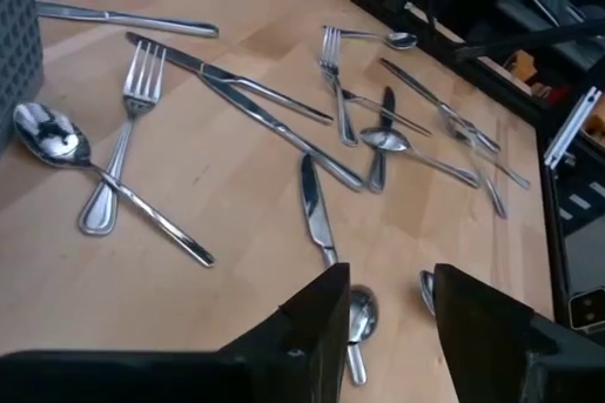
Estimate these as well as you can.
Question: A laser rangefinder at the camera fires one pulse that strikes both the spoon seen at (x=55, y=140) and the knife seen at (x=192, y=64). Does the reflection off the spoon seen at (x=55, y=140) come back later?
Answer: No.

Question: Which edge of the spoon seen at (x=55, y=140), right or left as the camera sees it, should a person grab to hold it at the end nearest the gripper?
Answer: Right.

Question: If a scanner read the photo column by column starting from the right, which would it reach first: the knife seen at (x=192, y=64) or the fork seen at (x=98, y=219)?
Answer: The knife.

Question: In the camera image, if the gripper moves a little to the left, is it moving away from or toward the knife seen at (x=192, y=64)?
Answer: Toward.

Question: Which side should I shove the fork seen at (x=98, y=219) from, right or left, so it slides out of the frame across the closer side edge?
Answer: Right.

